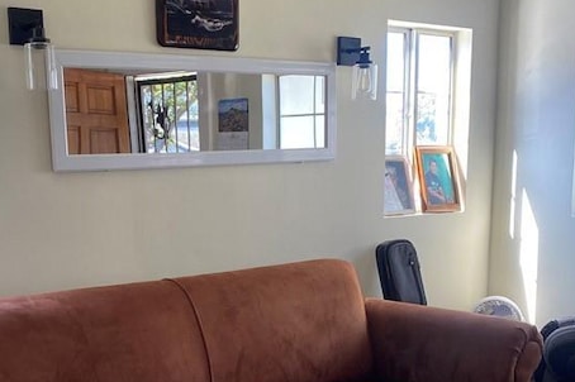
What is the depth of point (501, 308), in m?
3.773
